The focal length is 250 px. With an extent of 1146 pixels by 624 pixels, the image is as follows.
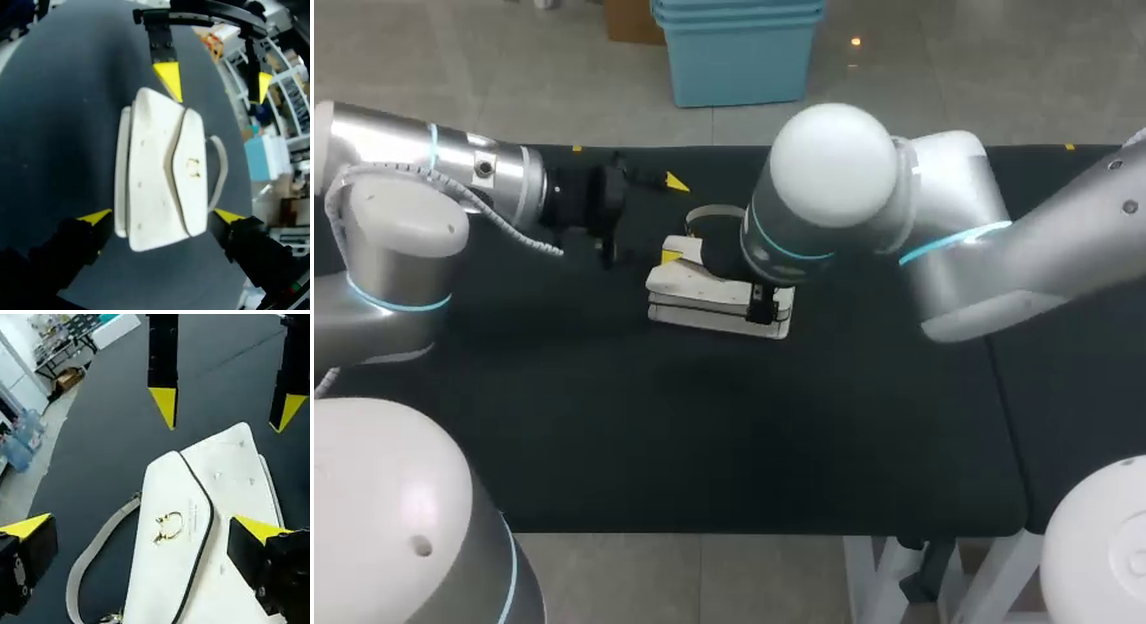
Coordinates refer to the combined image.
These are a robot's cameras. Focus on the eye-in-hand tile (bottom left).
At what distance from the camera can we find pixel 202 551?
18.6 cm

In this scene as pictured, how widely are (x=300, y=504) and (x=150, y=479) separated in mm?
166

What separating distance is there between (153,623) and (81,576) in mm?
166

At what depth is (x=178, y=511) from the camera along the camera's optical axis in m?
0.23

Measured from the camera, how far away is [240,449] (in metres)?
0.23

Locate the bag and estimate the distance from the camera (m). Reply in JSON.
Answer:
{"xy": [196, 541], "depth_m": 0.193}

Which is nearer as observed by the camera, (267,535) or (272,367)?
(267,535)

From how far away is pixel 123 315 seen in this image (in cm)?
145.0

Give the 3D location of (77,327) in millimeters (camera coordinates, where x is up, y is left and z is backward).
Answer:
(3101, 1710, -4752)

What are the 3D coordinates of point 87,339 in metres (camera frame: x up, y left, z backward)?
(2.859, 1.506, -4.927)

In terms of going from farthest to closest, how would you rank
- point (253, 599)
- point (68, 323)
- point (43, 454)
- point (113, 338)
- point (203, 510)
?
point (68, 323), point (43, 454), point (113, 338), point (203, 510), point (253, 599)

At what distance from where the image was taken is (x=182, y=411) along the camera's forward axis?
0.45m

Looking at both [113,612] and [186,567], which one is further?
[113,612]

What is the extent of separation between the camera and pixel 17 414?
4089mm

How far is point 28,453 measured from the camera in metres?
3.18

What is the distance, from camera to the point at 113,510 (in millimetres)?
366

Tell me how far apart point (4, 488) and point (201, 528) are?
3641 mm

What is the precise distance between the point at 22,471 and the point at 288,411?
3523 mm
